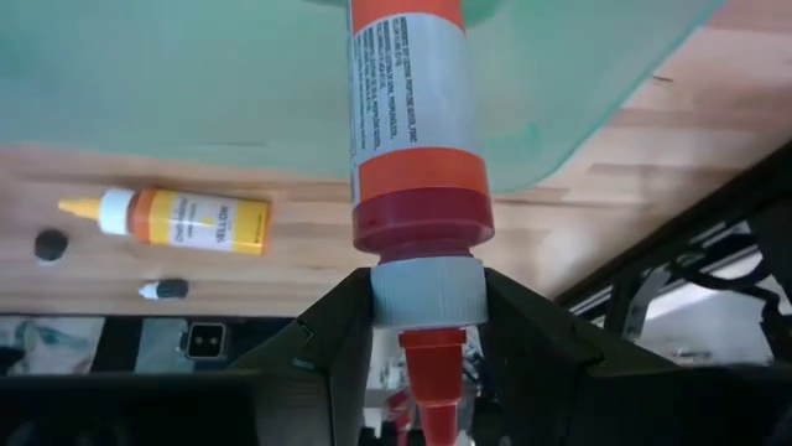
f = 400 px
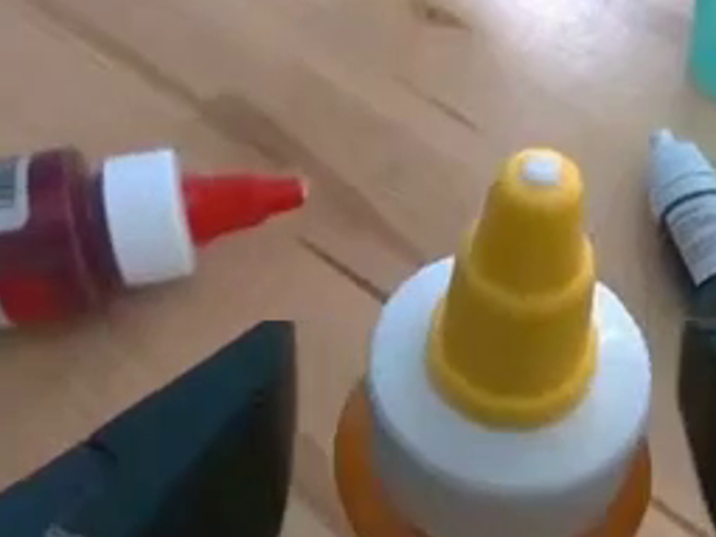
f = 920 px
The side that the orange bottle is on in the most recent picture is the right.
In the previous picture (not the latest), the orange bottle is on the left.
